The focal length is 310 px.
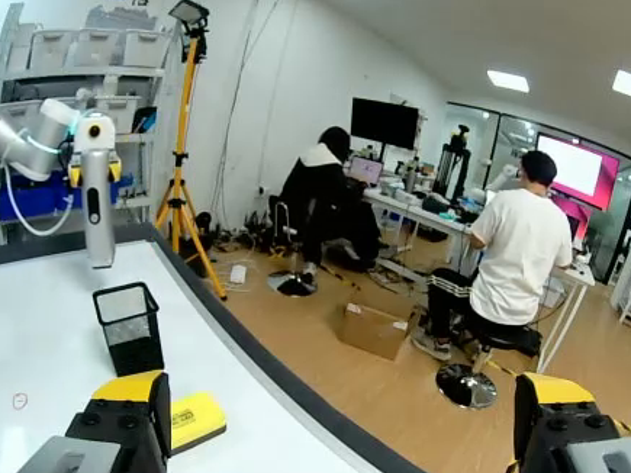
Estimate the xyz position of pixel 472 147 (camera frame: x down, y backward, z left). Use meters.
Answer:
(-1.692, -4.987, -2.874)

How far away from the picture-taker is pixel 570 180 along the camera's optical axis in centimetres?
139.9

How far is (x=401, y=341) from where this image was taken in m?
1.512

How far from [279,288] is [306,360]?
0.714m

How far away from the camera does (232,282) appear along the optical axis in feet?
6.929

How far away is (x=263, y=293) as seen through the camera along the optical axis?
2071mm

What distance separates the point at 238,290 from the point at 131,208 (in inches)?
39.25

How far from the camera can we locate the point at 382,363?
154.9cm

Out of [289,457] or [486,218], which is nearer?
[289,457]

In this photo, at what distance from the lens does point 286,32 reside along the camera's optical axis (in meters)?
2.607

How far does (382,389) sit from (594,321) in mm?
2881

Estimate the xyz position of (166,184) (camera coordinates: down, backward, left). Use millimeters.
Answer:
(-418, -2242, 1210)

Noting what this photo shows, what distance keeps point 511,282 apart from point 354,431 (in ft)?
3.776

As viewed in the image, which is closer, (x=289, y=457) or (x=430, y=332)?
(x=289, y=457)

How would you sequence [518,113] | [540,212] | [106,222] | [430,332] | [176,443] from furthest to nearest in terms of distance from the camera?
[518,113] > [430,332] > [540,212] > [106,222] > [176,443]

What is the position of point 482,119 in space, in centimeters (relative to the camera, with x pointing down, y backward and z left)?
(-220.5, -476.4, -303.3)

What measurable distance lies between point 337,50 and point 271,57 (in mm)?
948

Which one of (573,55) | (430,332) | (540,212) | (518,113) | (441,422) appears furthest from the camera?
(518,113)

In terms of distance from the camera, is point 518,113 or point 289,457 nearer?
point 289,457

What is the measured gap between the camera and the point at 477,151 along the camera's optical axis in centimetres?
493.1

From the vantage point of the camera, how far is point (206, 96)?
2341mm

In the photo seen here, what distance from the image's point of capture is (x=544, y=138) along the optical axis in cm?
150.0

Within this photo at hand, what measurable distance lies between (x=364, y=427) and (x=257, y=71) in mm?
2901
